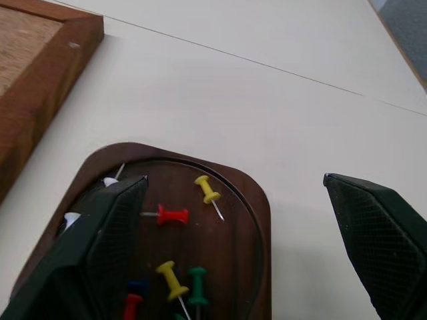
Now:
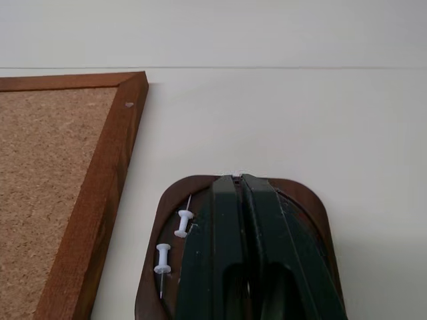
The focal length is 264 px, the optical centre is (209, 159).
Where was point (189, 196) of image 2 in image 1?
[122, 164]
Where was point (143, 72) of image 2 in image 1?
[101, 17]
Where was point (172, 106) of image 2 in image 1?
[126, 65]
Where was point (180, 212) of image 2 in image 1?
[106, 180]
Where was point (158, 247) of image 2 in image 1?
[67, 216]
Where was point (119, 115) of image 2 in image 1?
[56, 53]
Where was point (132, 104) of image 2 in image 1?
[77, 46]
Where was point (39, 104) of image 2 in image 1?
out of view
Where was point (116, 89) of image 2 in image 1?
[61, 25]
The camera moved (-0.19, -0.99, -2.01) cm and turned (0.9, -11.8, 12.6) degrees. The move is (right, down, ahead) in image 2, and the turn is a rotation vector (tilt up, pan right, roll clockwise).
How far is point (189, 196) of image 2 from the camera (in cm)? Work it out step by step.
In image 1: (122, 164)
Lens distortion: small
Corrected for the turn = (122, 164) rotated by (-0.9, 11.8, -12.6) degrees = (182, 180)
Shift in y = 180 - 196 = -16 px
Pixels from centre = 180 - 159 = 21 px
Depth = (focal length · move down - pixels from centre · move ahead) / shift = (264 · (-0.99) - 21 · (-2.01)) / (-16) = (-261.36 - (-42.21)) / (-16) = -219.15 / (-16) = 13.7 cm
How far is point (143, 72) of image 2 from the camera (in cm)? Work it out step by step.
In image 1: (101, 17)
Lens distortion: small
Corrected for the turn = (101, 17) rotated by (-0.9, 11.8, -12.6) degrees = (135, 51)
Shift in y = 51 - 72 = -21 px
Pixels from centre = 51 - 159 = -108 px
Depth = (focal length · move down - pixels from centre · move ahead) / shift = (264 · (-0.99) - (-108) · (-2.01)) / (-21) = (-261.36 - 217.08) / (-21) = -478.44 / (-21) = 22.8 cm
